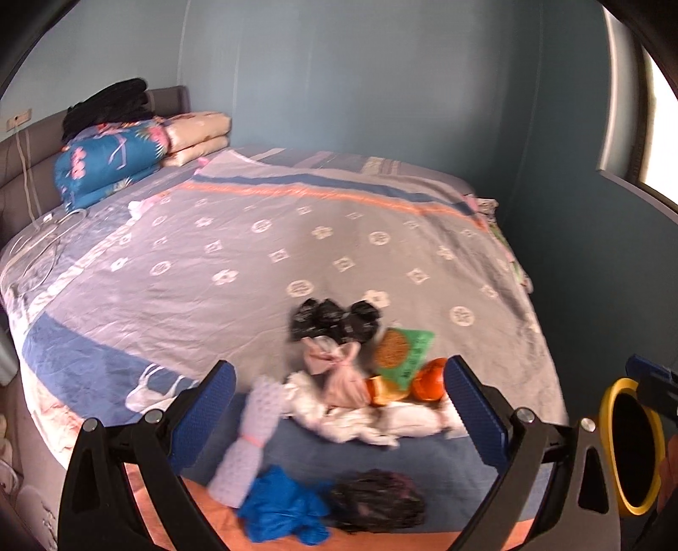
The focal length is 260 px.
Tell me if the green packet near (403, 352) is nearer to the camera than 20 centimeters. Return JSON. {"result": false}
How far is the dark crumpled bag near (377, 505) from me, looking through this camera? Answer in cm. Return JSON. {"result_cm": 15.1}
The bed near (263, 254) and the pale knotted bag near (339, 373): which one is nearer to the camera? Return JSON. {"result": "pale knotted bag"}
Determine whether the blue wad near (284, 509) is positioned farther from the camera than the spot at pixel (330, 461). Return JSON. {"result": false}
